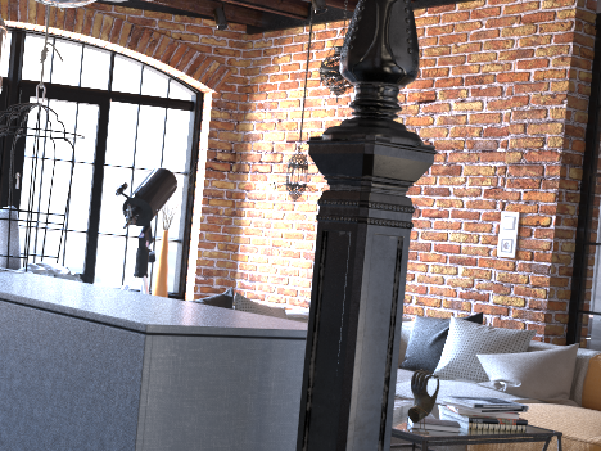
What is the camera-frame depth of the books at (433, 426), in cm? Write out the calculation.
Edge pixels: (406, 422), (460, 426)
Real span across the line of sight ≈ 20.1 cm
Span in pixels = sqrt((460 - 406)^2 + (426 - 422)^2) = 54 px
Focal length ≈ 1140 px
Distance from the camera = focal length * real span / span in pixels = 1140 * 20.1 / 54 = 424.3 cm
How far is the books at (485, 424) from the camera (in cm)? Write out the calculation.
Edge pixels: (444, 419), (524, 419)
Real span across the line of sight ≈ 31.1 cm
Span in pixels = 524 - 444 = 80 px
Distance from the camera = focal length * real span / span in pixels = 1140 * 31.1 / 80 = 443.2 cm
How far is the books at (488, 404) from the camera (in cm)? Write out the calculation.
Edge pixels: (439, 401), (527, 407)
Real span across the line of sight ≈ 34.1 cm
Span in pixels = sqrt((527 - 439)^2 + (407 - 401)^2) = 88 px
Distance from the camera = focal length * real span / span in pixels = 1140 * 34.1 / 88 = 441.8 cm
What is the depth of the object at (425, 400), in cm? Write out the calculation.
Edge pixels: (425, 370), (421, 422)
Real span across the line of sight ≈ 19.0 cm
Span in pixels = sqrt((425 - 421)^2 + (422 - 370)^2) = 52 px
Distance from the camera = focal length * real span / span in pixels = 1140 * 19.0 / 52 = 416.5 cm
